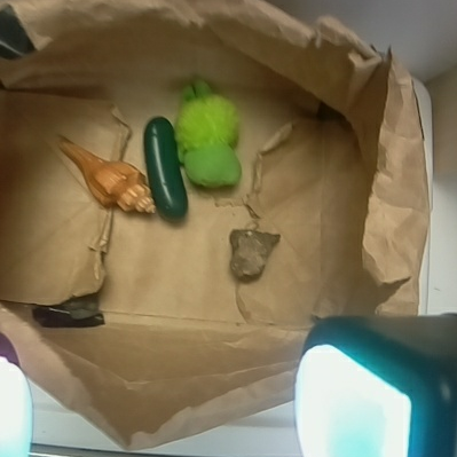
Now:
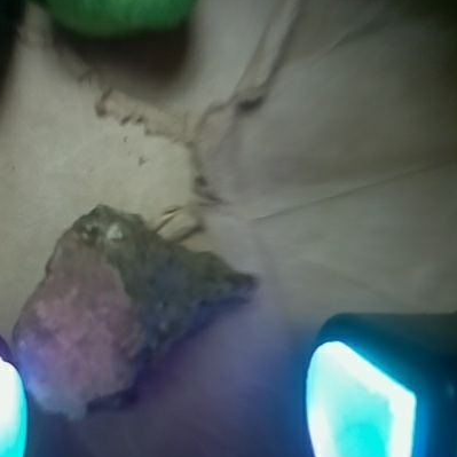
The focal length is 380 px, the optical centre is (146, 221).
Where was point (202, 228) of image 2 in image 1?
[258, 226]
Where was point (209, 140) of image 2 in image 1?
[251, 203]
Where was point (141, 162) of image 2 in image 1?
[233, 214]
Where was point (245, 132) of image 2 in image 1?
[259, 197]
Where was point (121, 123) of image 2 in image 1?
[224, 206]
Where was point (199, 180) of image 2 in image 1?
[252, 213]
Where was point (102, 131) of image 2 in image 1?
[219, 210]
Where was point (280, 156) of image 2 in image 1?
[270, 200]
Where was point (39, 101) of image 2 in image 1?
[198, 208]
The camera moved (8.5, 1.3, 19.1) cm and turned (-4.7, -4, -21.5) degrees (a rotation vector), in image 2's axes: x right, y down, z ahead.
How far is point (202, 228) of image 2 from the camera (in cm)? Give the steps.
Match in image 1: (258, 226)
Lens distortion: small
Without the rotation = (258, 226) rotated by (4.7, 4, 21.5) degrees = (283, 242)
Disparity in x = 283 - 202 = 81 px
Pixels from centre = 283 - 146 = 137 px
Depth = (focal length · move right - pixels from centre · move ahead) / disparity = (380 · 8.5 - 137 · 19.1) / 81 = (3230 - 2616.7) / 81 = 613.3 / 81 = 7.6 cm
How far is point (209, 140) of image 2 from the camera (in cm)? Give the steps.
Match in image 1: (251, 203)
Lens distortion: small
Without the rotation = (251, 203) rotated by (4.7, 4, 21.5) degrees = (285, 217)
Disparity in y = 217 - 140 = 77 px
Pixels from centre = 217 - 221 = -4 px
Depth = (focal length · move down - pixels from centre · move ahead) / disparity = (380 · 1.3 - (-4) · 19.1) / 77 = (494 - (-76.4)) / 77 = 570.4 / 77 = 7.4 cm
